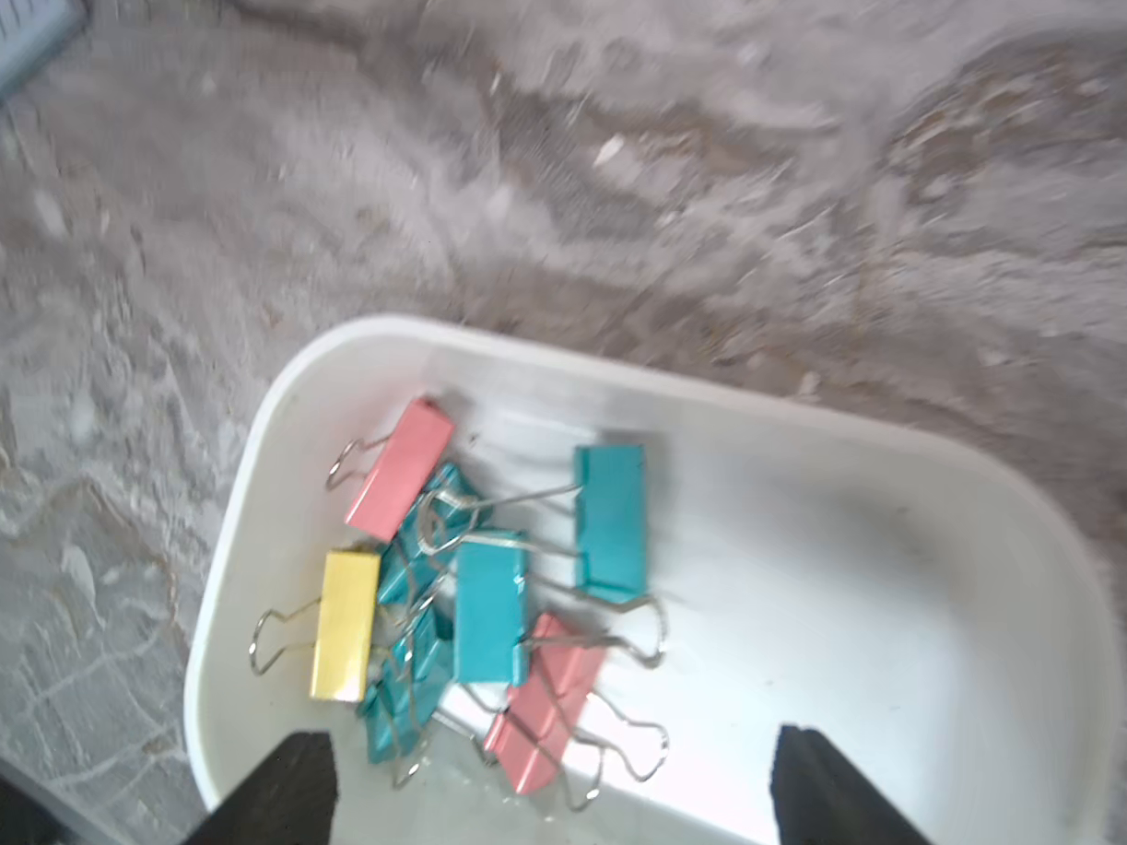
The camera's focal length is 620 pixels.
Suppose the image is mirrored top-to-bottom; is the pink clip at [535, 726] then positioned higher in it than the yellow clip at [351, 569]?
yes

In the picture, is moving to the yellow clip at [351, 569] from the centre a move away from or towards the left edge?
towards

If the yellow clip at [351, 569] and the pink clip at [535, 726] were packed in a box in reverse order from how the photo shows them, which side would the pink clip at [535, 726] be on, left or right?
left

